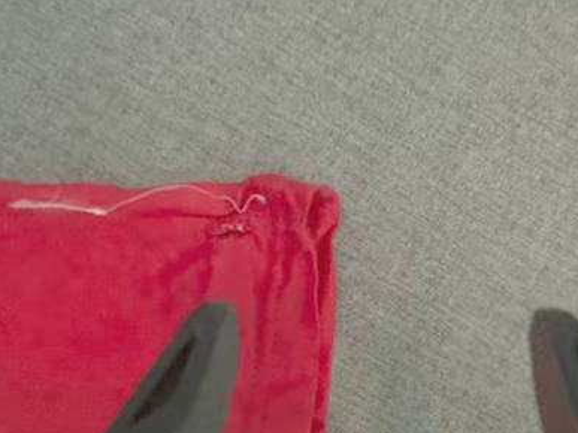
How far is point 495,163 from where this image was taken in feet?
0.690

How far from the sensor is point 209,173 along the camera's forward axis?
0.697 ft

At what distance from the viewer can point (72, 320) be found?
20.7 cm

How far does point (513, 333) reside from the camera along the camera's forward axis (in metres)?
0.205

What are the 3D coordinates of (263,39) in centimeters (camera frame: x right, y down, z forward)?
(-0.7, -5.1, 21.6)

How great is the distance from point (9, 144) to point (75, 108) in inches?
0.83

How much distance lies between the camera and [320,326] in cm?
20.5

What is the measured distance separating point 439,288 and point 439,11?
0.082m

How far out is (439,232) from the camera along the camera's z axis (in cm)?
20.8

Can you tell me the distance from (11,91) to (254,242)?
82 mm

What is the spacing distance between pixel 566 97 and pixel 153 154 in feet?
0.400

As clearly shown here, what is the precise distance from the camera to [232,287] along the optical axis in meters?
0.204

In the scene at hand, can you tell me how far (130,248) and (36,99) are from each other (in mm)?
51

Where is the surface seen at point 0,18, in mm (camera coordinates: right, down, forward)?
(-82, -56, 220)

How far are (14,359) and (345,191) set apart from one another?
0.340ft

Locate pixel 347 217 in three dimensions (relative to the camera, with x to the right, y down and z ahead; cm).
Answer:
(1.7, 0.0, 21.0)

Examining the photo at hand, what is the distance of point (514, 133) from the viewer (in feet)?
0.693

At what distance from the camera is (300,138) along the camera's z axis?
21.3 centimetres
